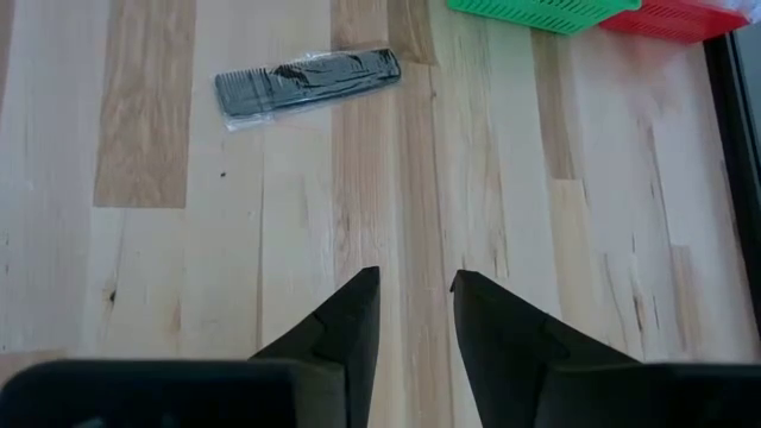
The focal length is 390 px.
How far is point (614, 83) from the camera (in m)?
0.36
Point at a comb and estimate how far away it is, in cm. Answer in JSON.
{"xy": [307, 81], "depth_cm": 26.0}
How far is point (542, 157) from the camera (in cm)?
31.5
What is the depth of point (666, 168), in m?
0.36
